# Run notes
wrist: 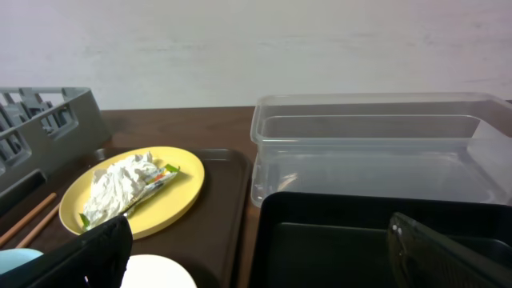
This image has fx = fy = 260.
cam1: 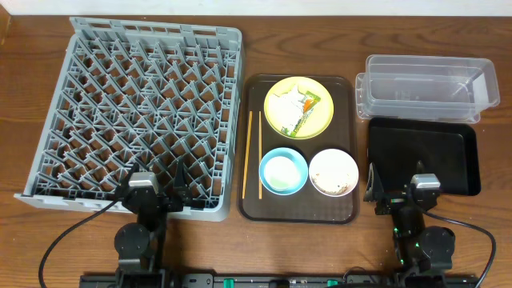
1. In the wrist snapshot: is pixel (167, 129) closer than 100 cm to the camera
yes
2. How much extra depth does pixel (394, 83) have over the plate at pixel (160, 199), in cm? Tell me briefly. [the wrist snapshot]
Looks like 22.4 cm.
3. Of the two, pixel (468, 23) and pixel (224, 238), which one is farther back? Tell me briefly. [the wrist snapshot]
Pixel (468, 23), I'd say.
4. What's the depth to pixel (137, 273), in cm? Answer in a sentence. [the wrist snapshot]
It's roughly 22.4 cm from the lens.
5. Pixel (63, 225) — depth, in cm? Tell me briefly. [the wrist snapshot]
About 31.9 cm.
